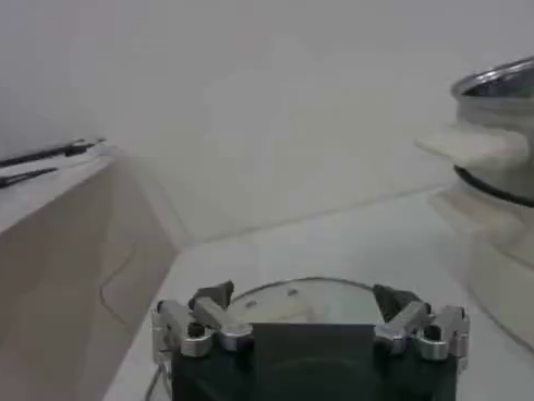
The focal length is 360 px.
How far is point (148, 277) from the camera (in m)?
0.718
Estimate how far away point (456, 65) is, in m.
0.586
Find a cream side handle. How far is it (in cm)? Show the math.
Location: (476, 146)
Opposite edges: (415, 139), (528, 155)
Size in the image = √((528 − 415)² + (155 − 139)²) = 114 px
Real size ≈ 8.8 cm
Depth = focal length × real size / size in the image = 360 × 8.8 / 114 = 27.8 cm
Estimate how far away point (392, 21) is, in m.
0.561
